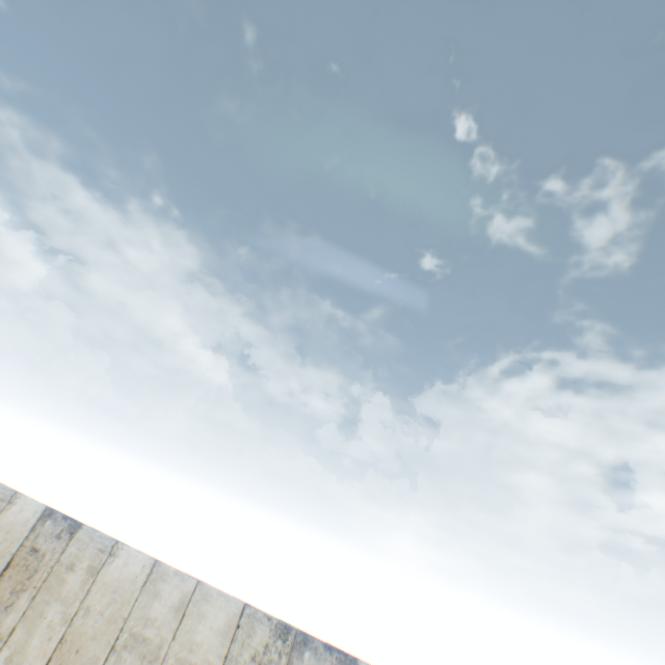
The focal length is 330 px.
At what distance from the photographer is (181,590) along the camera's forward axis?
24.4ft

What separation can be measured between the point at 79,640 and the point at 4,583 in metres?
2.64

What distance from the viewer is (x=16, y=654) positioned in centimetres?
718

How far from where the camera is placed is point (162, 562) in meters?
7.80

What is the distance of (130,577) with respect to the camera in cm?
771

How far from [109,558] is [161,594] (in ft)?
5.55

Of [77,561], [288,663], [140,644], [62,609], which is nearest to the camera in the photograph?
[288,663]

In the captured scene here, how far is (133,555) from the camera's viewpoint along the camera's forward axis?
796 centimetres

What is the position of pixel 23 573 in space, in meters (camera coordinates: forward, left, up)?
(8.06, 7.50, -5.83)

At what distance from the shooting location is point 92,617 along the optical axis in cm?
737

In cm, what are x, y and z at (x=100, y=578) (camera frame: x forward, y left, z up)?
(779, 544, -575)

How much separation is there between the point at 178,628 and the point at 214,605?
824 mm

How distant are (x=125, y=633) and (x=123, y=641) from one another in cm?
13

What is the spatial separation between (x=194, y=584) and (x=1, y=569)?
16.7 ft

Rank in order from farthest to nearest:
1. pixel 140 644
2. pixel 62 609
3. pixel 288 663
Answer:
pixel 62 609
pixel 140 644
pixel 288 663

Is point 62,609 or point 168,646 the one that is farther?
point 62,609

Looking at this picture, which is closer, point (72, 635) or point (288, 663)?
point (288, 663)

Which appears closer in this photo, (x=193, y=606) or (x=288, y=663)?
(x=288, y=663)

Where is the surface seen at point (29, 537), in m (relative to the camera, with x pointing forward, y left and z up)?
(8.52, 7.76, -5.26)

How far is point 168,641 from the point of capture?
6.96 meters

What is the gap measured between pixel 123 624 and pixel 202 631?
1.83 meters

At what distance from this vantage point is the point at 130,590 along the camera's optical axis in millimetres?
7562

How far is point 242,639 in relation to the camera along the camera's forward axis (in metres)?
6.82
